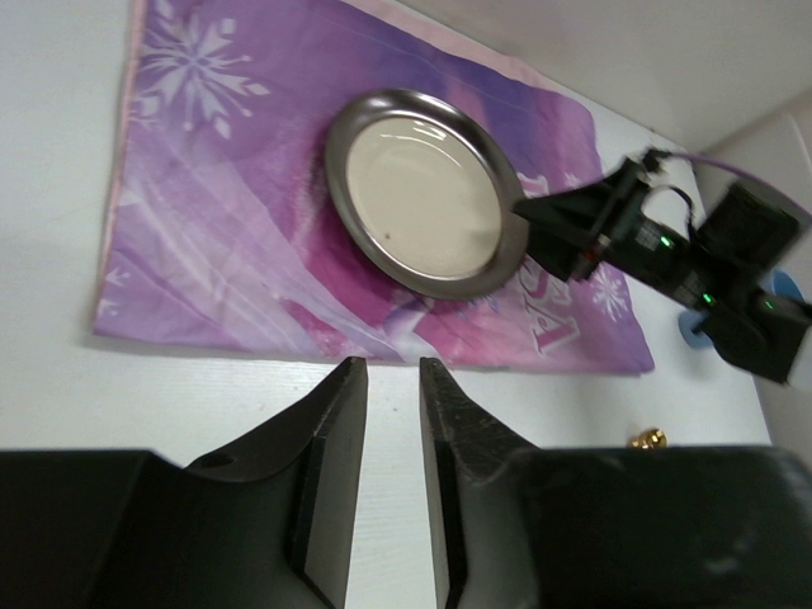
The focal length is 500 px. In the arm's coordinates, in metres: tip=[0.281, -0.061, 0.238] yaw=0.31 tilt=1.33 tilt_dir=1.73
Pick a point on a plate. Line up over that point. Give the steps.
Plate: pixel (424, 189)
Spot straight below the gripper: (225, 452)
Gap right in the image ≈ 0.153 m
Gap up in the image ≈ 0.260 m
Image right, in the arm's axes = (cos(yaw), sin(yaw)) = (cos(0.31), sin(0.31)) = (0.952, 0.305)
Image up, in the arm's axes = (-sin(yaw), cos(yaw)) = (-0.305, 0.952)
Move = gap right · image right + gap up · image up = 0.153 · (0.952, 0.305) + 0.260 · (-0.305, 0.952) = (0.066, 0.294) m
New position = tip + move = (0.281, -0.061) + (0.066, 0.294) = (0.347, 0.233) m
Length of the move = √(0.066² + 0.294²) = 0.301 m
Lined up to begin with (within 0.02 m)? 0.301 ≥ 0.02, so no
